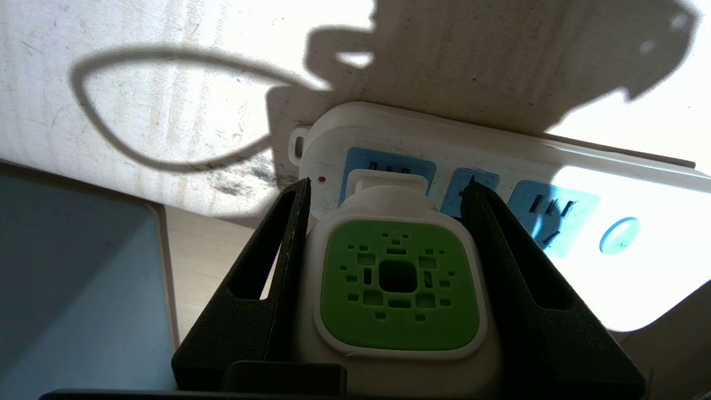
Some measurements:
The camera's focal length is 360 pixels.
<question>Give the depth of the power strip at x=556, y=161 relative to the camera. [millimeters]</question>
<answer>about 145 millimeters</answer>
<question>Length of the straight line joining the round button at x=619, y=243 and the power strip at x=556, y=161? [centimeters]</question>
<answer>about 5.2 centimeters</answer>
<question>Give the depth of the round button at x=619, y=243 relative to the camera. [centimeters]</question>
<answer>about 15.9 centimeters</answer>
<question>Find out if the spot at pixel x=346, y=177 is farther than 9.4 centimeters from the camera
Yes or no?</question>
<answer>yes</answer>
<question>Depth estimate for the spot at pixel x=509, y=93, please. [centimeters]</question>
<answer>about 14.9 centimeters</answer>
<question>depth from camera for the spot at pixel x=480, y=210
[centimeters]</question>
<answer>about 10.6 centimeters</answer>
